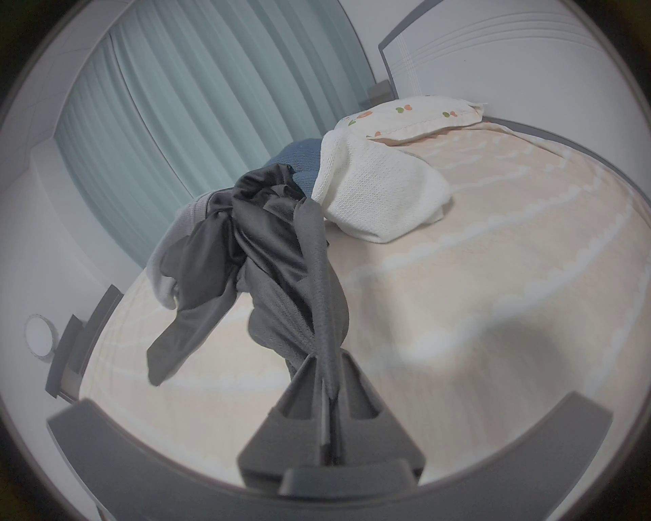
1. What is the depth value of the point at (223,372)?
Approximately 12.9 cm.
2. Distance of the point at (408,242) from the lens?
Approximately 15.1 cm.
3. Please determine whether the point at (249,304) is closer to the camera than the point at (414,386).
No.
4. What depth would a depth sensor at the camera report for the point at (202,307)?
Approximately 19.4 cm.
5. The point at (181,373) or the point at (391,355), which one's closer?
The point at (391,355).
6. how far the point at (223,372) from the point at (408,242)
Approximately 20.7 cm.
